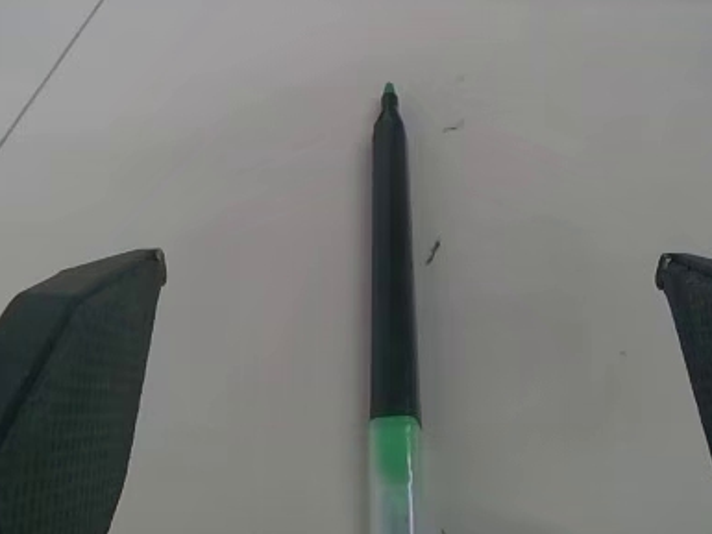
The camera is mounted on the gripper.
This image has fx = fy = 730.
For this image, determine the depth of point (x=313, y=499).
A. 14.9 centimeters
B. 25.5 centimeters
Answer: A.
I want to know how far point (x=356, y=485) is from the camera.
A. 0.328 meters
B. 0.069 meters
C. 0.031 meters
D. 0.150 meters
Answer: D.
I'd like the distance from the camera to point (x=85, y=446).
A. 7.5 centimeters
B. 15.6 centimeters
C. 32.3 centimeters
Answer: A.
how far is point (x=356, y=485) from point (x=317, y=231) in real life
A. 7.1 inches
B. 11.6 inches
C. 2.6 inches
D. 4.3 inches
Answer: C.
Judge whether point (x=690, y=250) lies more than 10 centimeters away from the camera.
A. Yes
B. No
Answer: A.
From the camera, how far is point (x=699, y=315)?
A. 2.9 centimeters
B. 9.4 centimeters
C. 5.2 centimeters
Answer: B.
